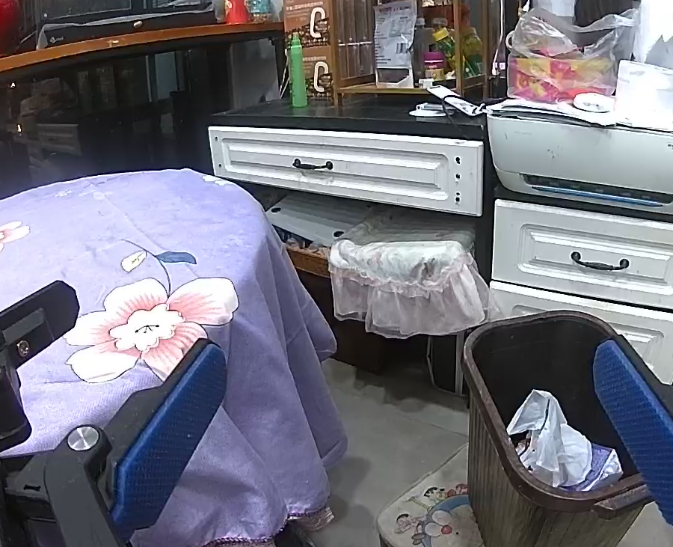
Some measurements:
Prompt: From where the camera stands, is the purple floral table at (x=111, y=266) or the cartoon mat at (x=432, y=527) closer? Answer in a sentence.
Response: In the depth comparison of the purple floral table at (x=111, y=266) and the cartoon mat at (x=432, y=527), the closer one is the purple floral table.

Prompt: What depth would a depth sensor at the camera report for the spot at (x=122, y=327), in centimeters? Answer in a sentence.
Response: Looking through the camera, the spot at (x=122, y=327) is about 35.2 cm away.

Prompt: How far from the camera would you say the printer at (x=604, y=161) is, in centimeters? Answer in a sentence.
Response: The camera's distance to the printer at (x=604, y=161) comes out to 62.5 cm.

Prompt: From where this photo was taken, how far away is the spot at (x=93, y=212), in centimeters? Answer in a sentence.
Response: The camera's distance to the spot at (x=93, y=212) comes out to 61.8 cm.

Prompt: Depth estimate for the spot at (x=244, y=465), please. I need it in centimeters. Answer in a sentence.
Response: From where the picture was taken, the spot at (x=244, y=465) is about 33.5 cm away.

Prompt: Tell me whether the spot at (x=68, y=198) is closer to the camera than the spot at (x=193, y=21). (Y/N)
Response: Y

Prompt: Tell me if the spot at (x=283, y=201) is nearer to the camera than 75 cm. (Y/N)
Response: N

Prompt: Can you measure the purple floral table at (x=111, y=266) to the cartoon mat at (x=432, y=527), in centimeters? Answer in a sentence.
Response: The Euclidean distance from the purple floral table at (x=111, y=266) to the cartoon mat at (x=432, y=527) measures 57.1 cm.

